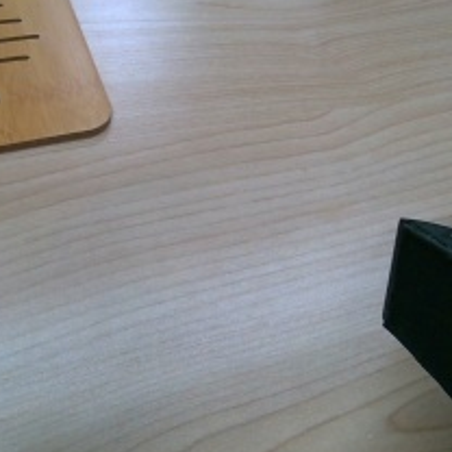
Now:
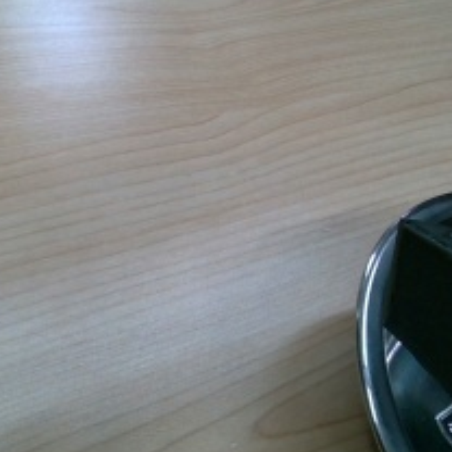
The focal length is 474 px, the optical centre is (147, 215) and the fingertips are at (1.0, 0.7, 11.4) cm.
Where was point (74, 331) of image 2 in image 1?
[207, 316]
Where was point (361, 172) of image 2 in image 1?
out of view
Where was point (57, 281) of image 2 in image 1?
[187, 267]
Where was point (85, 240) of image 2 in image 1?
[210, 229]
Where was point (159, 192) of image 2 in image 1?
[277, 185]
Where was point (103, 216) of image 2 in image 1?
[224, 206]
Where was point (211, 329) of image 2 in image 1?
[339, 321]
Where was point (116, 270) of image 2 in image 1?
[241, 260]
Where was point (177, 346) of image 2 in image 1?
[306, 336]
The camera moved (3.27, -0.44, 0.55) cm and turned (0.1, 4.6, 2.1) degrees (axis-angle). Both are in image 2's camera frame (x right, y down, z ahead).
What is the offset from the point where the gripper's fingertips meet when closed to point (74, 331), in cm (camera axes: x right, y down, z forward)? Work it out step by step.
In image 1: (207, 316)
Lens distortion: small
Without the rotation = (207, 316) rotated by (-0.1, -4.6, -2.1) degrees = (172, 315)
Disparity in x = 172 - 74 = 98 px
Pixels from centre = 172 - 147 = 25 px
Depth = (focal length · move right - pixels from centre · move ahead) / disparity = (474 · 3.27 - 25 · 0.55) / 98 = (1549.98 - 13.75) / 98 = 1536.23 / 98 = 15.7 cm
Right of the camera = (x - centre x) · depth / focal length = (74 - 147) · 15.7 / 474 = -2.4 cm
Down from the camera = (y - centre y) · depth / focal length = (331 - 215) · 15.7 / 474 = 3.8 cm
From the fingertips = (right, down, depth) - fingertips = (-2.4, 3.8, 15.7) - (1.0, 0.7, 11.4) = (-3.4, 3.1, 4.3) cm
Between the fingers? no
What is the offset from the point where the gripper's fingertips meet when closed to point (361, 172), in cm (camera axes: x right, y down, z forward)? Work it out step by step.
In image 1: out of view, so can't triangulate
Depth by eye ≈ 21.6 cm
Right of the camera = (x - centre x) · depth / focal length = (361 - 147) · 21.6 / 474 = 9.8 cm
Down from the camera = (y - centre y) · depth / focal length = (172 - 215) · 21.6 / 474 = -2.0 cm
From the fingertips = (right, down, depth) - fingertips = (9.8, -2.0, 21.6) - (1.0, 0.7, 11.4) = (8.8, -2.7, 10.2) cm
Between the fingers? no
